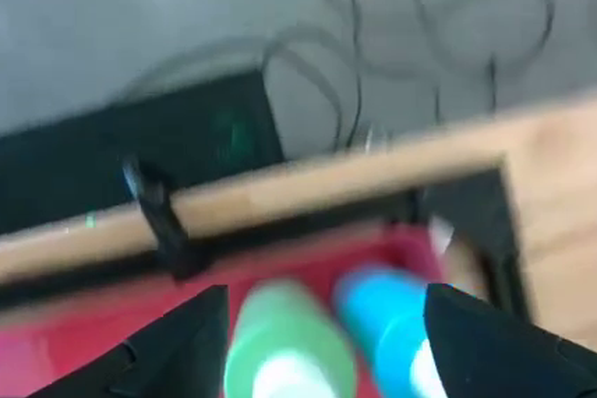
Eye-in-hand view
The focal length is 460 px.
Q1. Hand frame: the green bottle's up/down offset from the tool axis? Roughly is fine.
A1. Down 0.04 m.

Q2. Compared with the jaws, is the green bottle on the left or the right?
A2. Left.

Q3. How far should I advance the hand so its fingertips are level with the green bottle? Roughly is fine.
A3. 0.02 m.

